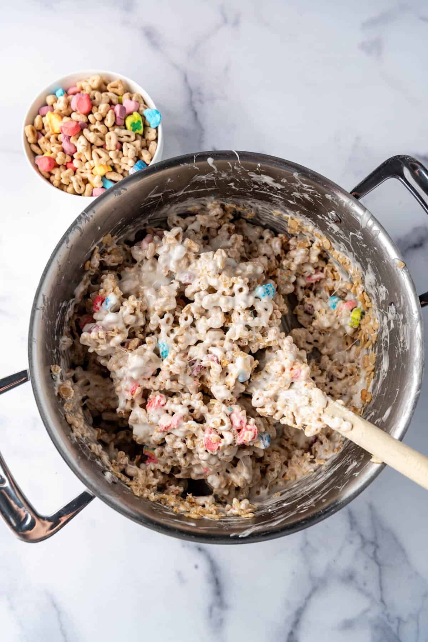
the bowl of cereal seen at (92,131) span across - 11.6 cm
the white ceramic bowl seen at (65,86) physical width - 11.0 cm
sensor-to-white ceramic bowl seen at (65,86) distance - 71.3 cm
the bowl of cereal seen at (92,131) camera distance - 70.3 cm
